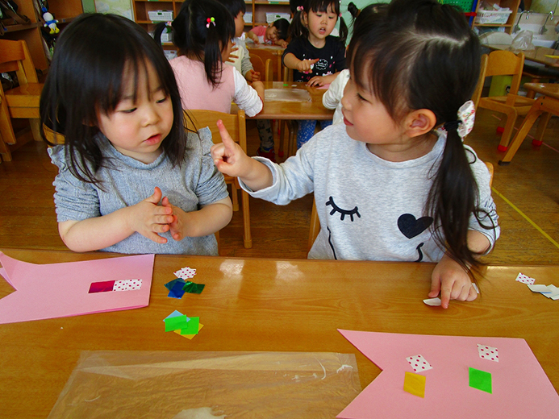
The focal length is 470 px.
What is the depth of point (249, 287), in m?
0.527
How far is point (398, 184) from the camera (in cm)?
63.2
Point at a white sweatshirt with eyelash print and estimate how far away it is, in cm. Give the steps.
Location: (369, 199)
Edge pixels: (241, 184), (498, 226)
Apparent size = √((498 − 241)² + (226 − 184)²) = 260 px
Real size ≈ 36.7 cm
Depth = focal length × real size / apparent size = 470 × 36.7 / 260 = 66.3 cm
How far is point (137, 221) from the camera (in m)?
0.570
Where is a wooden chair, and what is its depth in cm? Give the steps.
Location: (316, 220)
Edge pixels: (310, 228), (494, 170)
Apparent size = √((494 − 310)² + (228 − 170)²) = 193 px
Real size ≈ 32.2 cm
Depth = focal length × real size / apparent size = 470 × 32.2 / 193 = 78.4 cm
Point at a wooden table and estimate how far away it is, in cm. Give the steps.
Location: (295, 106)
Edge pixels: (264, 103), (333, 110)
Apparent size = √((333 − 264)² + (110 − 103)²) = 69 px
Real size ≈ 18.8 cm
Depth = focal length × real size / apparent size = 470 × 18.8 / 69 = 128.1 cm
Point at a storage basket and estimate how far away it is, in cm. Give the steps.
Location: (493, 17)
Edge pixels: (476, 18), (508, 16)
Apparent size = √((508 − 476)² + (18 − 16)²) = 32 px
Real size ≈ 20.1 cm
Depth = focal length × real size / apparent size = 470 × 20.1 / 32 = 295.2 cm
